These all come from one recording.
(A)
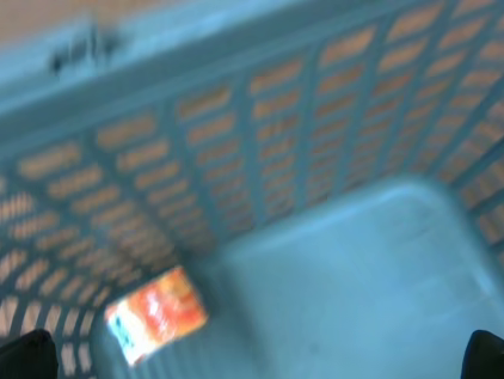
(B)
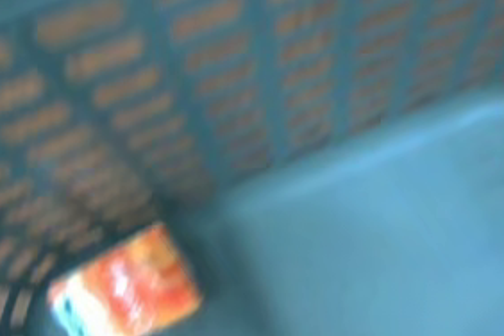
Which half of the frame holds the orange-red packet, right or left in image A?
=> Left.
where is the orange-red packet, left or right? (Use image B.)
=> Left.
